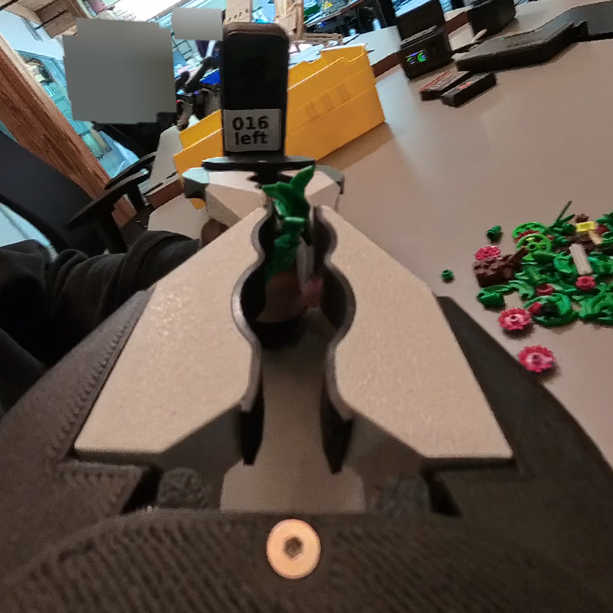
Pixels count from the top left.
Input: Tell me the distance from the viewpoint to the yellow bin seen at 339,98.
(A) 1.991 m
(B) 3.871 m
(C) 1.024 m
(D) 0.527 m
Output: D
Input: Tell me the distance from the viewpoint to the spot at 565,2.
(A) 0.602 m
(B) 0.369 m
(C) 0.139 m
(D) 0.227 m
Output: A
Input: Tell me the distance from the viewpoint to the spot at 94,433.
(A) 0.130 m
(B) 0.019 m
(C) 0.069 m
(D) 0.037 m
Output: C
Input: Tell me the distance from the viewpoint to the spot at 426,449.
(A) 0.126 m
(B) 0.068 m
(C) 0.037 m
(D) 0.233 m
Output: B
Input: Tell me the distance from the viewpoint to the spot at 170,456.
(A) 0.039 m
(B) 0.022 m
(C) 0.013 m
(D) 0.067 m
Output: D
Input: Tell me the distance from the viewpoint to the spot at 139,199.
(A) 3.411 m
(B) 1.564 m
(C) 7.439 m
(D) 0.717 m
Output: B
